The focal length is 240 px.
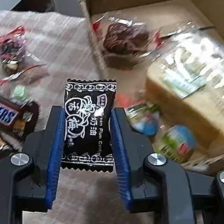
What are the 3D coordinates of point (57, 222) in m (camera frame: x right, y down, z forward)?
(-0.040, 0.091, 0.174)

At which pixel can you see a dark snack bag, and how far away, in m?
(122,38), 0.226 m

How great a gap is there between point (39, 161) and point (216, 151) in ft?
0.47

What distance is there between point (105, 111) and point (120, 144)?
0.03 m

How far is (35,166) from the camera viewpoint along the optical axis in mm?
80

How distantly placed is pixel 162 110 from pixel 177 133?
3.6 centimetres

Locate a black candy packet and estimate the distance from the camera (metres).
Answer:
[89,123], 0.120 metres

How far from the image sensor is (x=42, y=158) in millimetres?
83

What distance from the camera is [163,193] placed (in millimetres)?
71

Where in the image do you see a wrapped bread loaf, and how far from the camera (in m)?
[206, 88], 0.185 m

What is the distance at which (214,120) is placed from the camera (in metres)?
0.17

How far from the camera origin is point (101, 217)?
17.6cm

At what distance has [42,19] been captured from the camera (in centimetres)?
31.0

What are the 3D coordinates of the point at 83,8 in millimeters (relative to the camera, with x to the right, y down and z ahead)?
(-27, -102, 219)

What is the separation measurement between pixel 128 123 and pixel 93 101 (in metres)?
0.03

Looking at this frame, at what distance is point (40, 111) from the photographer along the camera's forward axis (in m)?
0.21

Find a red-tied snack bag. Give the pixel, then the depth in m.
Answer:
(9,49), 0.249 m

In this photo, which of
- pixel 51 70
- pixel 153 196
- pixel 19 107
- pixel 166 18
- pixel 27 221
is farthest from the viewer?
pixel 166 18

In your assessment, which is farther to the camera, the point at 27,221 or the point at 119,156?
the point at 27,221

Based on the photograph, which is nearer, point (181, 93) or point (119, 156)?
point (119, 156)

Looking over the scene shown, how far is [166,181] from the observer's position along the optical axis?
7.5 cm
